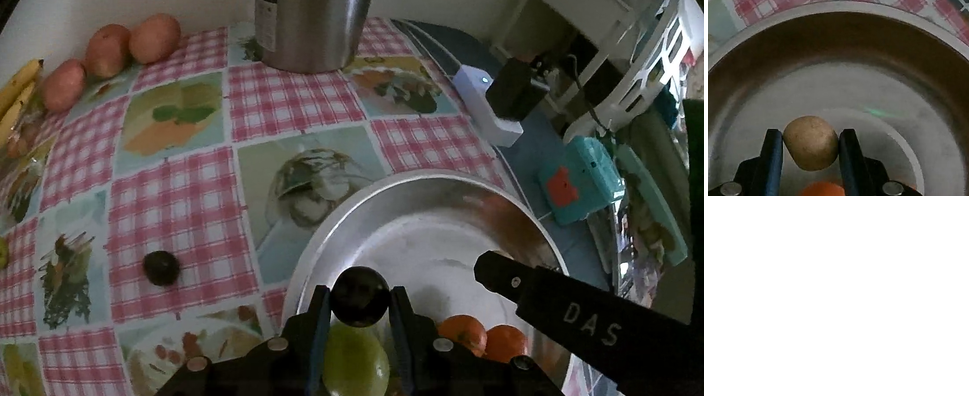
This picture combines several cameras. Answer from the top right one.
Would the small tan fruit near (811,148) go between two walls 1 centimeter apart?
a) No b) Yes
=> a
